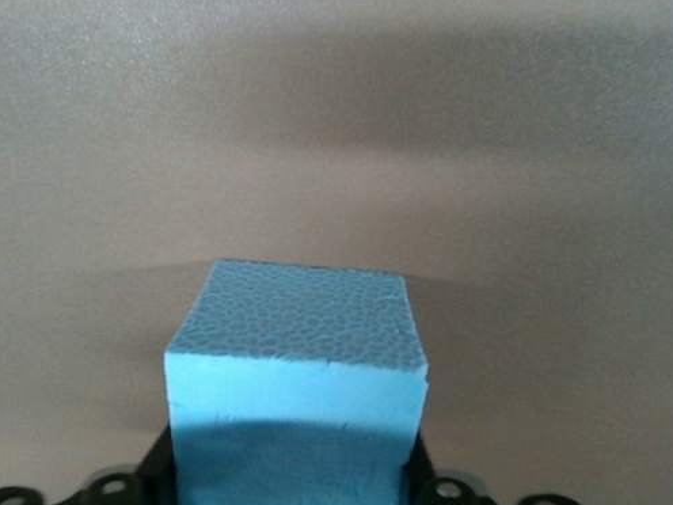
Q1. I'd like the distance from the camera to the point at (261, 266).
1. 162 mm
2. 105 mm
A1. 1. 162 mm

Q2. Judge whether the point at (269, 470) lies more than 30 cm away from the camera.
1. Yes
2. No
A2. 2. No

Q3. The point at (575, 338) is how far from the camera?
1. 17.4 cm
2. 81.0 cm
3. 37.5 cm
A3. 1. 17.4 cm

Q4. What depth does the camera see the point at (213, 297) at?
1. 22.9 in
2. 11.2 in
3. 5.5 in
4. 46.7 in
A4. 3. 5.5 in

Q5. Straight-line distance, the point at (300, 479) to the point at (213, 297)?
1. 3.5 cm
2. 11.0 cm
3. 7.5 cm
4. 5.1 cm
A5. 4. 5.1 cm

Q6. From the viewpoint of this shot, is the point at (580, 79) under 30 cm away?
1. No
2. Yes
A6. 2. Yes

